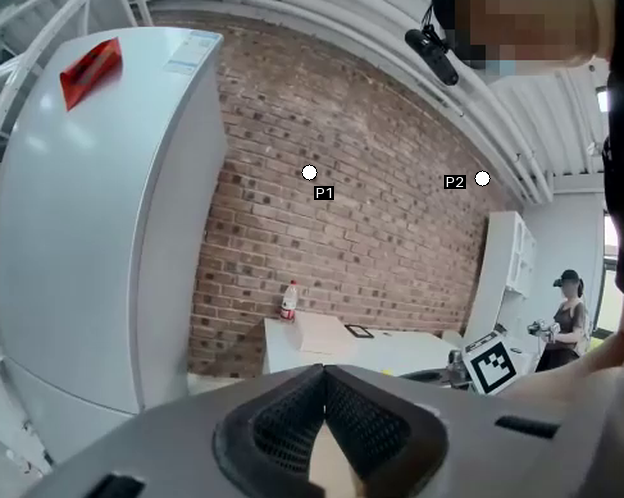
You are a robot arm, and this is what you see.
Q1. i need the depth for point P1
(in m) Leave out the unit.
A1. 0.98

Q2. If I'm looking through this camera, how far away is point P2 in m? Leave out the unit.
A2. 1.50

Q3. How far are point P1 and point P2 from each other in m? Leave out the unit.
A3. 1.79

